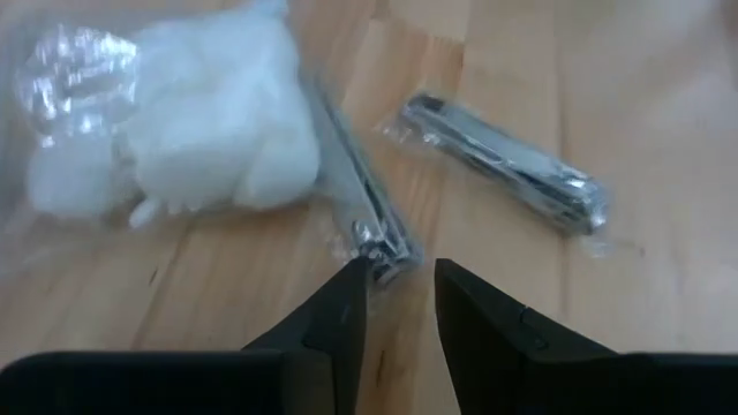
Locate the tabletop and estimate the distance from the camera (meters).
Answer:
(646, 104), 0.166 meters

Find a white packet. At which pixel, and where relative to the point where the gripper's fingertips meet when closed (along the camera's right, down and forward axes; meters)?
[185, 127], offset (-0.060, -0.042, -0.010)

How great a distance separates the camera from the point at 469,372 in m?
0.079

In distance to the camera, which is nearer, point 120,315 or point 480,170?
point 120,315

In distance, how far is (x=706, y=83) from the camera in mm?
177

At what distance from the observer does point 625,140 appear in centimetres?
15.5

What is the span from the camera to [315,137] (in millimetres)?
115

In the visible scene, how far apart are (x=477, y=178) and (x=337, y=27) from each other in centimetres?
8.8

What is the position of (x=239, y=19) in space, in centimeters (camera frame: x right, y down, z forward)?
(-4.4, -6.4, 12.3)

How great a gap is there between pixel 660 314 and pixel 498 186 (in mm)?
68

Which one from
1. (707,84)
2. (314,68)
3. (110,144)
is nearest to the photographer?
(110,144)

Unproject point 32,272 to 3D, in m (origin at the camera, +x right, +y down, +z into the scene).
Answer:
(-0.095, 0.017, 0.103)

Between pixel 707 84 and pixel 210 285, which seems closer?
pixel 210 285

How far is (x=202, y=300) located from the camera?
0.107 meters

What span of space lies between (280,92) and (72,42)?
70 millimetres

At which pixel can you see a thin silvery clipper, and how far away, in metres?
(368, 213), 0.122 metres

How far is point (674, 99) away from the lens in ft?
0.557

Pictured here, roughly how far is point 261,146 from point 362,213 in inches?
1.50

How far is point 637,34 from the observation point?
18.6cm

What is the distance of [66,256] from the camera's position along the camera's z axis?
10.6 centimetres
